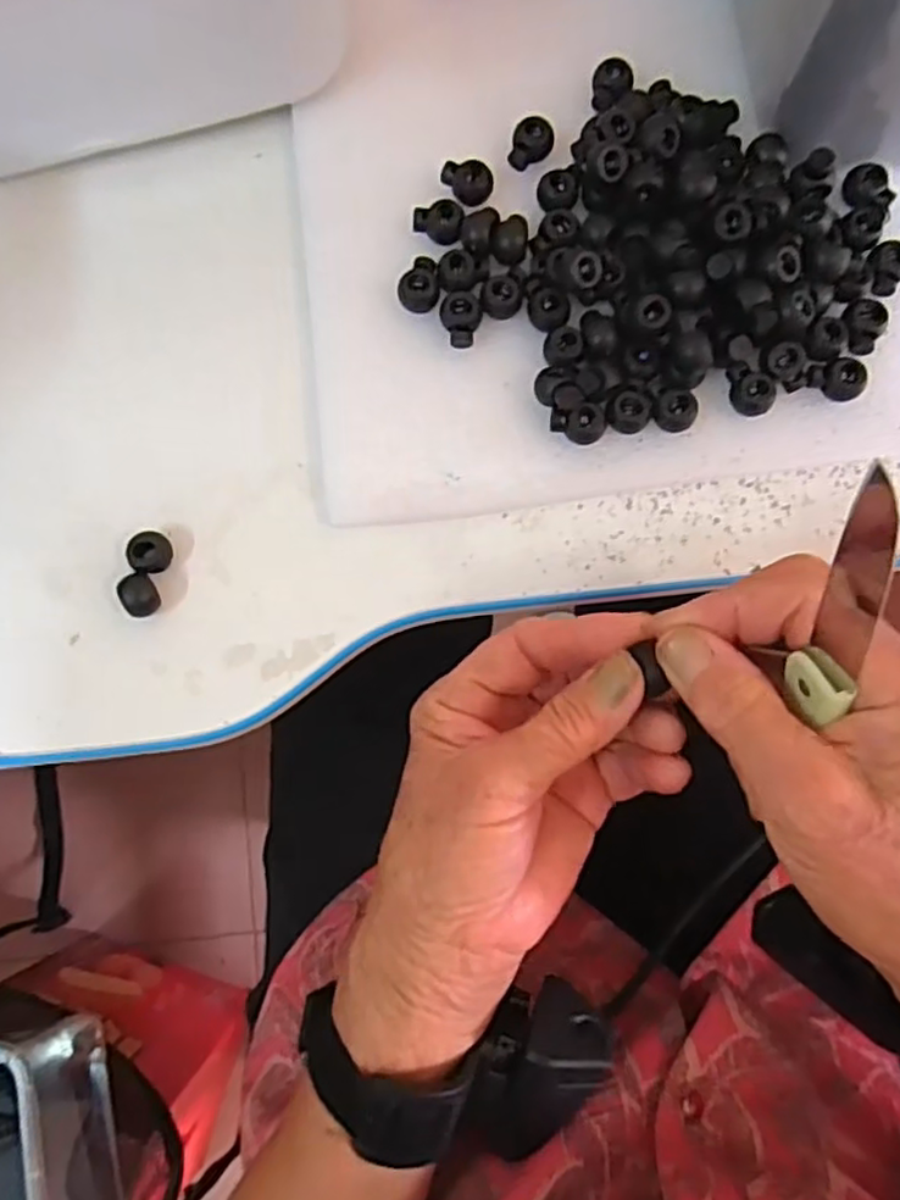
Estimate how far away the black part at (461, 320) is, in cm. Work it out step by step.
Edge pixels: (461, 291), (461, 349)
Real span: about 2.4 cm
Apparent span = 349 - 291 = 58 px
Focal length: about 790 px
Depth = focal length * real span / apparent span = 790 * 2.4 / 58 = 32.7 cm
